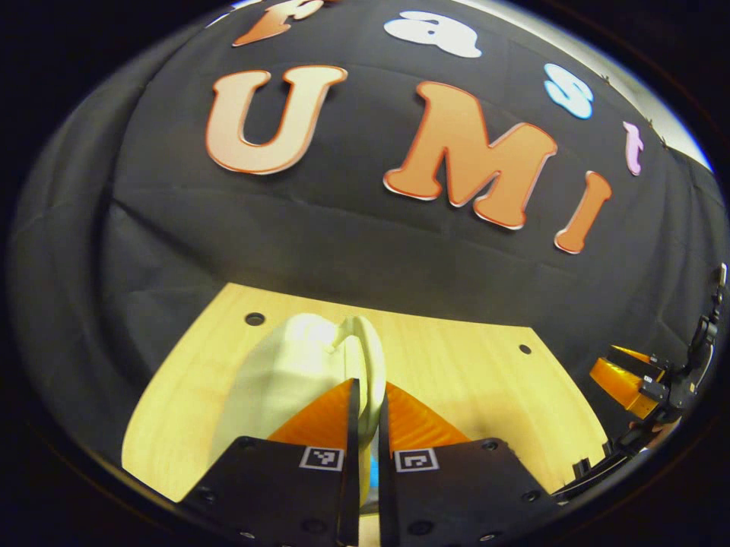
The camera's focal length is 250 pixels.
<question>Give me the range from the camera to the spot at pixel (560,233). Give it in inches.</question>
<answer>23.0 inches.</answer>
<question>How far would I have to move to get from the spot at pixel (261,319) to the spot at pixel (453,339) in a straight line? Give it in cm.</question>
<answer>61.3 centimetres.</answer>
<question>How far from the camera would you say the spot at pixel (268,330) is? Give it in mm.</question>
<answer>615 millimetres.</answer>
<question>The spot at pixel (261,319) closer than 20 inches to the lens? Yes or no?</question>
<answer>No.</answer>
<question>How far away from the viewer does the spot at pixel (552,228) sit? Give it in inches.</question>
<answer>22.9 inches.</answer>
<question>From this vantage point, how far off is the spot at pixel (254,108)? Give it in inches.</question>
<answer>15.6 inches.</answer>
